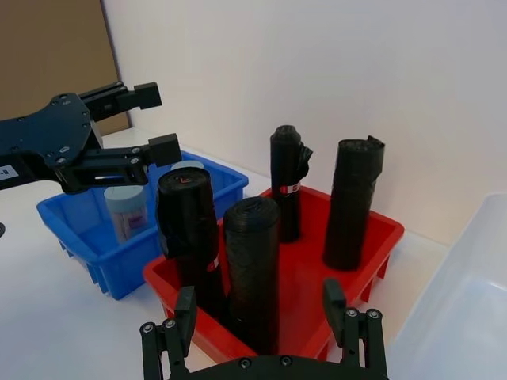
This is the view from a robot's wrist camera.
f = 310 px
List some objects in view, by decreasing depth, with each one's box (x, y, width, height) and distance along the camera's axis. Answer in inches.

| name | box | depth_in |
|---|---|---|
| blue plastic bin | [37, 152, 211, 147] | 18.3 |
| clear plastic jar | [104, 185, 44, 58] | 15.8 |
| black plastic bag roll | [270, 125, 43, 117] | 14.6 |
| red plastic bin | [144, 187, 260, 176] | 12.8 |
| translucent white plastic bin | [387, 194, 120, 186] | 12.6 |
| black plastic bag roll | [323, 136, 62, 135] | 12.5 |
| black plastic bag roll | [156, 167, 70, 152] | 10.3 |
| black plastic bag roll | [223, 197, 57, 158] | 8.5 |

